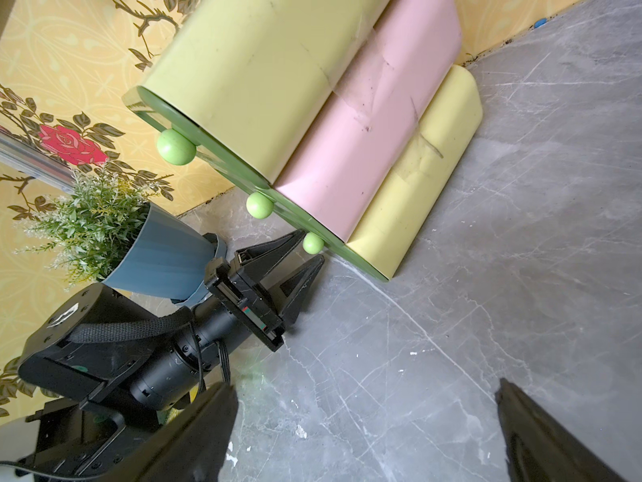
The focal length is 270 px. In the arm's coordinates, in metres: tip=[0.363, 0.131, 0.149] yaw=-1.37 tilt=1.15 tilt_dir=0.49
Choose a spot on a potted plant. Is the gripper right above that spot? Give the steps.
Potted plant: at (166, 258)
Where the gripper would land: (465, 422)
Offset right in the picture ≈ -0.384 m
Offset up in the picture ≈ 0.201 m
Picture right, in the arm's axes = (cos(yaw), sin(yaw)) = (cos(-1.37), sin(-1.37)) = (0.199, -0.980)
Picture up, in the arm's axes = (-sin(yaw), cos(yaw)) = (0.980, 0.199)
Move = offset right · picture right + offset up · picture up = -0.384 · (0.199, -0.980) + 0.201 · (0.980, 0.199) = (0.121, 0.416) m
Target = tip + move = (0.363, 0.131) + (0.121, 0.416) = (0.484, 0.547) m
Distance to move = √(0.121² + 0.416²) = 0.433 m
Lined up (within 0.02 m)? 0.433 ≥ 0.02, so no
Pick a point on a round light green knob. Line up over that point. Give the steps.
Round light green knob: at (177, 149)
Where the gripper would land: (465, 422)
Offset right in the picture ≈ -0.120 m
Offset up in the picture ≈ 0.147 m
Picture right, in the arm's axes = (cos(yaw), sin(yaw)) = (cos(-1.37), sin(-1.37)) = (0.199, -0.980)
Picture up, in the arm's axes = (-sin(yaw), cos(yaw)) = (0.980, 0.199)
Move = offset right · picture right + offset up · picture up = -0.120 · (0.199, -0.980) + 0.147 · (0.980, 0.199) = (0.120, 0.147) m
Target = tip + move = (0.363, 0.131) + (0.120, 0.147) = (0.483, 0.278) m
Distance to move = √(0.120² + 0.147²) = 0.190 m
Lined up to begin with (within 0.02 m)? 0.190 ≥ 0.02, so no
